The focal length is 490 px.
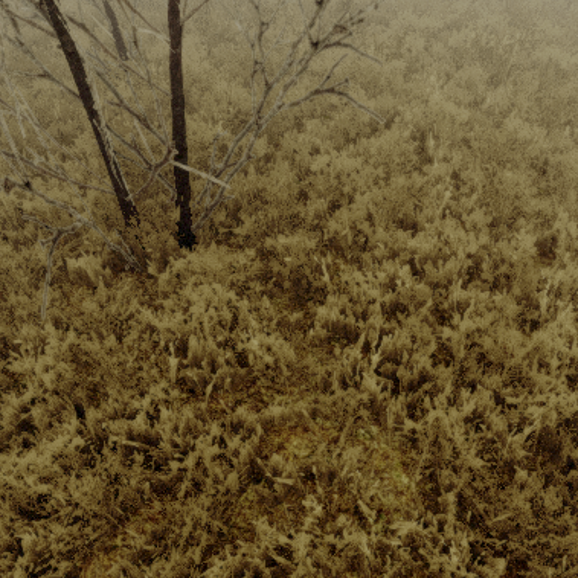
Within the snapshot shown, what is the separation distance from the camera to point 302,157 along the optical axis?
19.6ft

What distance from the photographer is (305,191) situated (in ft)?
19.1

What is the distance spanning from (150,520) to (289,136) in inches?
171

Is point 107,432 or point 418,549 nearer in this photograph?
point 418,549

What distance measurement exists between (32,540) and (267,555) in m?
1.35

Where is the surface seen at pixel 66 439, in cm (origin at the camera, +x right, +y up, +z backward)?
(-143, -98, -327)

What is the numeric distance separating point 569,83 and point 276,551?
7.40m

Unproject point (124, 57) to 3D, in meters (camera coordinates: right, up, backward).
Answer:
(-2.49, 3.54, -7.65)

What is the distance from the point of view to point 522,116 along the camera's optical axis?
6.40 m

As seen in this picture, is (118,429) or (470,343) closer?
(118,429)

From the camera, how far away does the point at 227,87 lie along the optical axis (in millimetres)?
7271

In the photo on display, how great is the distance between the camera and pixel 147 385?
12.4ft

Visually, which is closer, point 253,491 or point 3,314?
point 253,491

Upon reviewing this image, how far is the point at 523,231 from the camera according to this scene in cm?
456

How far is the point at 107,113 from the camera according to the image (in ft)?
22.9

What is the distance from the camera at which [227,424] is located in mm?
3450

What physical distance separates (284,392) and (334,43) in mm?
3028

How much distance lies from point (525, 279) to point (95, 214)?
13.9 ft

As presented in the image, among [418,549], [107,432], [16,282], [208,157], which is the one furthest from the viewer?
[208,157]

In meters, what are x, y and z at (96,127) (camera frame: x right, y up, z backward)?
(-1.60, 1.36, -4.22)

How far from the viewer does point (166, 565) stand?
253cm

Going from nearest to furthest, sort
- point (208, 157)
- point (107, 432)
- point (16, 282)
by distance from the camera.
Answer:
1. point (107, 432)
2. point (16, 282)
3. point (208, 157)

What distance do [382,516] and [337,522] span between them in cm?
47
